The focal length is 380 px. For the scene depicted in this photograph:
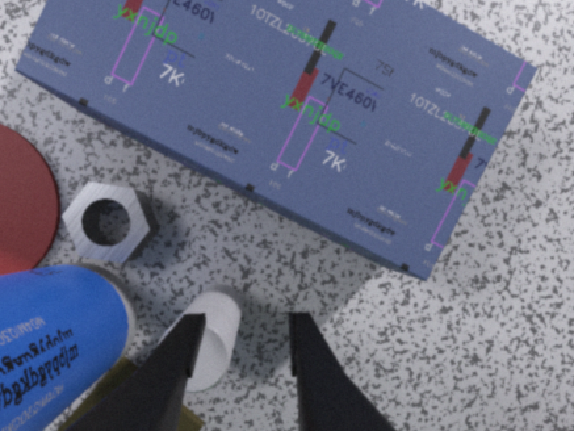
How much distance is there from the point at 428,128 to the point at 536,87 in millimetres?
116

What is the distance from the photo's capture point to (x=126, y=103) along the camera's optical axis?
0.16 m

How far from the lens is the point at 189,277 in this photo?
0.21 meters

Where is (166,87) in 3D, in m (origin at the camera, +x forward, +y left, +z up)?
(0.157, 0.048, 0.050)

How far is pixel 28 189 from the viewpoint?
8.16 inches

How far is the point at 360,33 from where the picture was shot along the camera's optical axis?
16.3 cm

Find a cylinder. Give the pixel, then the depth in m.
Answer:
(214, 334), 0.129 m

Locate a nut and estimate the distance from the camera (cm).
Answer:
(89,227), 20.1 cm

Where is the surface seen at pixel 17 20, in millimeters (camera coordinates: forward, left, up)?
(214, 145, 104)

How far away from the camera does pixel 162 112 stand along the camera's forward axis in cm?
15.7

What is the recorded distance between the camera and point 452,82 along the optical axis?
16.5 cm

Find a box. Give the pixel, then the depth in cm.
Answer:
[283,82], 16.0 cm

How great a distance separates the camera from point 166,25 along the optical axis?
0.519ft

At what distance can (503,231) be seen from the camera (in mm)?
228

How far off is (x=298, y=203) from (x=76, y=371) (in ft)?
0.36
